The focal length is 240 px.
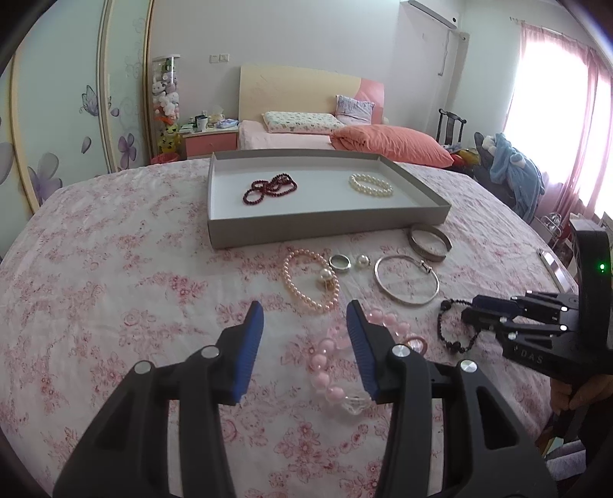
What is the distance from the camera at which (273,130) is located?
164.3 centimetres

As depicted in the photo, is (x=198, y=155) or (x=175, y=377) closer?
(x=175, y=377)

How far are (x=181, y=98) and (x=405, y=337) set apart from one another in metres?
2.368

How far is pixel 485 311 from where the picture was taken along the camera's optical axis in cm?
16.3

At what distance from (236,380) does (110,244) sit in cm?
25.4

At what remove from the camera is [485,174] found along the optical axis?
1567 mm

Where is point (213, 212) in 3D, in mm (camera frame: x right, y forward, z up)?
(-111, 268, 46)

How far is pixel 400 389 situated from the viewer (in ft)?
0.197

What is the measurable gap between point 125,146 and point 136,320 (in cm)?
178.5

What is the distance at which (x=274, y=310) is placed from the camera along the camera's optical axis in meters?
0.181

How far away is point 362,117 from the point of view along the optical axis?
2.034 m

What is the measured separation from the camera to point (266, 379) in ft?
0.451

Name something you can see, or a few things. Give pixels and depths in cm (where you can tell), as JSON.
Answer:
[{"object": "wide silver cuff", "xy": [429, 238], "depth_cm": 28.9}, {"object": "ring", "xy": [340, 262]}, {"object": "white pearl bracelet", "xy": [370, 185]}, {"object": "bed", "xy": [306, 133], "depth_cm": 173.6}, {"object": "grey tray", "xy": [325, 226], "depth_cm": 24.7}, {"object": "pink pearl bracelet", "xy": [310, 284]}]

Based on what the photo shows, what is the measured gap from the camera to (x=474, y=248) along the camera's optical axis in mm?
285

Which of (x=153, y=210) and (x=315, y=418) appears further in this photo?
(x=153, y=210)

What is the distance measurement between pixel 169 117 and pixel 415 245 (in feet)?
6.978

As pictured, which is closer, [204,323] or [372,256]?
[204,323]

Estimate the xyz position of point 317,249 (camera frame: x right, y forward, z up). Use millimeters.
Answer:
(12, 243, 1)
